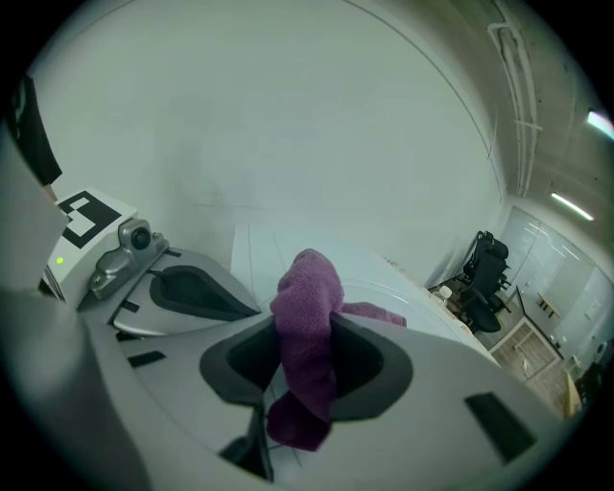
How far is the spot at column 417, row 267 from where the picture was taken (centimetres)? 126.6
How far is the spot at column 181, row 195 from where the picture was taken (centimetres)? 44.2
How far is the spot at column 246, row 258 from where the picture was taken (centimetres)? 22.2
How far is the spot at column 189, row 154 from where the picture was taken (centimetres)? 38.7
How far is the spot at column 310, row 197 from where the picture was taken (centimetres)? 60.9
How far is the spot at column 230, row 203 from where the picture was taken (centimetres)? 52.4
